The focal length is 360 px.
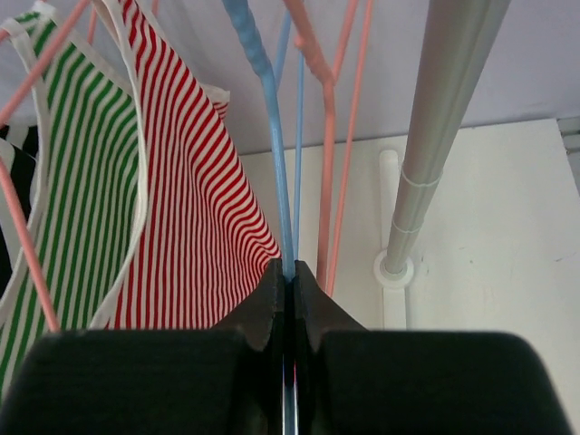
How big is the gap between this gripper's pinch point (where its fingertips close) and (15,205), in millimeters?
132

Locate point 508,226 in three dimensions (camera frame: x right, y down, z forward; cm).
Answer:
(30.9, 0.7, 50.4)

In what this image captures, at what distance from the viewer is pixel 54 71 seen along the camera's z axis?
260 mm

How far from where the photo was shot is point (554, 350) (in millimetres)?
450

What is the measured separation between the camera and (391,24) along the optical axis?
36.9cm

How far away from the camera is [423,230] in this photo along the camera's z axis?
525mm

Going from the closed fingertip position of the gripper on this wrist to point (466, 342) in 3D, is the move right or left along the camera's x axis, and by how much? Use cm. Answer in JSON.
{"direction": "right", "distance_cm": 1.8}

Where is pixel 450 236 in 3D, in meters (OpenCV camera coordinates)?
(0.229, 0.021, 0.515)

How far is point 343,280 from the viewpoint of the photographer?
524 millimetres

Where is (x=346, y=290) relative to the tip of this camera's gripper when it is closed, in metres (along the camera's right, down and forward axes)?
(0.079, 0.081, 0.369)

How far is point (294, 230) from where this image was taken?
1.816 ft

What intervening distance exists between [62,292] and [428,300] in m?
0.434

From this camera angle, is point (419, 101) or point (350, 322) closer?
point (350, 322)

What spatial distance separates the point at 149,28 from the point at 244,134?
12.03 inches

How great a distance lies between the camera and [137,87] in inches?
9.39

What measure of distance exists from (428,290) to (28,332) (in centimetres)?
45.3

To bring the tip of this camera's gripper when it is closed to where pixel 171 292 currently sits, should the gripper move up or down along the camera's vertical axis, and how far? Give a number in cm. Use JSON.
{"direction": "down", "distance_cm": 3.4}

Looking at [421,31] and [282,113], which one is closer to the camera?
[421,31]

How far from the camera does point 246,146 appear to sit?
1.961 ft

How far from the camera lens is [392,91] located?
0.473 m

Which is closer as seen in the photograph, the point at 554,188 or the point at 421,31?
the point at 421,31

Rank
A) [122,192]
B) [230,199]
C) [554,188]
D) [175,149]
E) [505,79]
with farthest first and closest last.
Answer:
[554,188] > [505,79] > [230,199] > [122,192] > [175,149]

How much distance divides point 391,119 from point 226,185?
0.305 meters

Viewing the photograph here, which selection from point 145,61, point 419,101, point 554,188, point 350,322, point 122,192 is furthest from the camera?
point 554,188

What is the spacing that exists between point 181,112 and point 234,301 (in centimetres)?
19.5

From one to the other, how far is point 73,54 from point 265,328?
0.973ft

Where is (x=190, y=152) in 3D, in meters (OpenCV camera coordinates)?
(-0.093, -0.062, 0.322)
